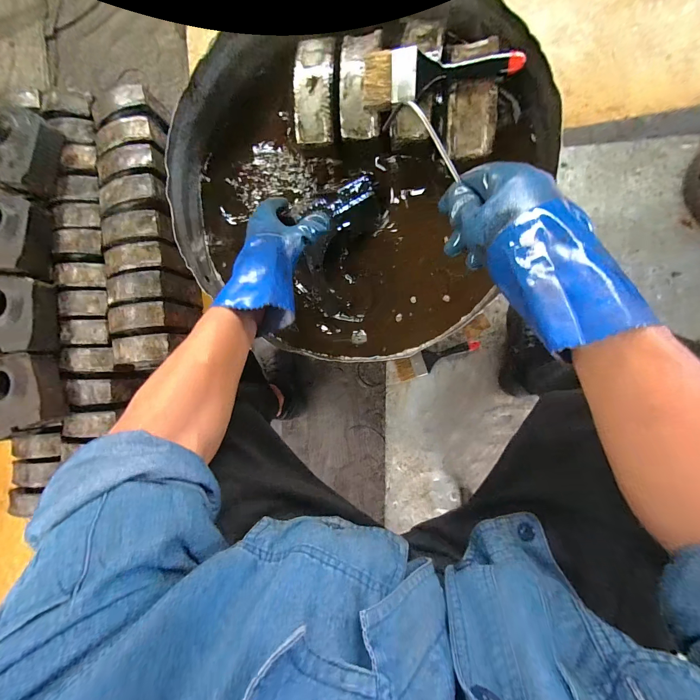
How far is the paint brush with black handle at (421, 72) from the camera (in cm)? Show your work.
Edges: (362, 89), (525, 53)
Actual size ≈ 22.5 cm
Size in pixels = √((525 - 362)² + (89 - 53)²) = 167 px
Focal length ≈ 330 px
Distance = focal length · actual size / size in pixels = 330 · 22.5 / 167 = 44.5 cm
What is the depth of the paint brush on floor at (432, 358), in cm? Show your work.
Edges: (396, 373), (480, 341)
Actual size ≈ 22.3 cm
Size in pixels = √((480 - 396)² + (373 - 341)²) = 90 px
Distance = focal length · actual size / size in pixels = 330 · 22.3 / 90 = 81.8 cm
